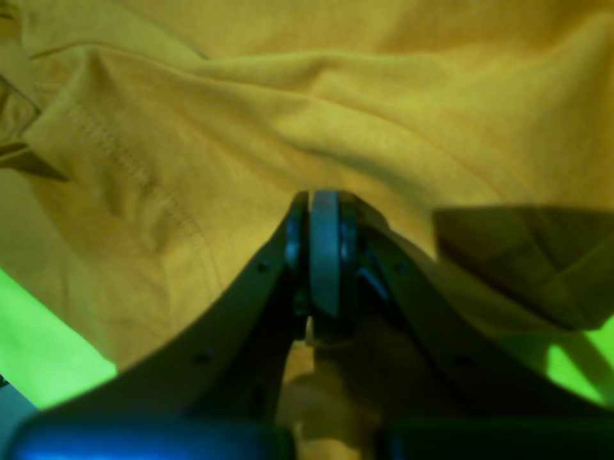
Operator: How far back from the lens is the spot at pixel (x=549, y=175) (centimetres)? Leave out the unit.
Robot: 9.7
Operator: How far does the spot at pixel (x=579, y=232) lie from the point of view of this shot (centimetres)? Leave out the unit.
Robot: 9.7
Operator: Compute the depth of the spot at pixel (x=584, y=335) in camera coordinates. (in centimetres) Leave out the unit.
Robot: 10.3
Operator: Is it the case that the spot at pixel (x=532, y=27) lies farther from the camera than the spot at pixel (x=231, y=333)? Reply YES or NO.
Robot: YES
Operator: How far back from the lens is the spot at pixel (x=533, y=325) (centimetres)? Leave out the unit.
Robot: 9.9
